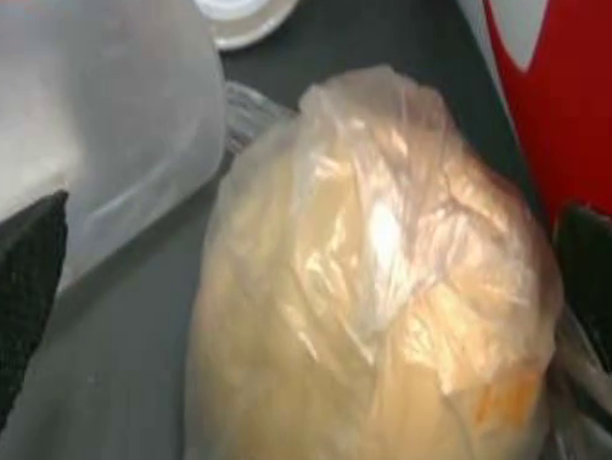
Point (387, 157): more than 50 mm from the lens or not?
yep

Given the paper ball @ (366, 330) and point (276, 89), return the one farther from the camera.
point (276, 89)

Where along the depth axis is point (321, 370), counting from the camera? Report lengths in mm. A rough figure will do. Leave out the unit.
97

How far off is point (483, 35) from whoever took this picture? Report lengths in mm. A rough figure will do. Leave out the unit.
209

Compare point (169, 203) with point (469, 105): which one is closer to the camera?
point (169, 203)

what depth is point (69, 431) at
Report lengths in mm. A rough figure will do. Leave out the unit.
148

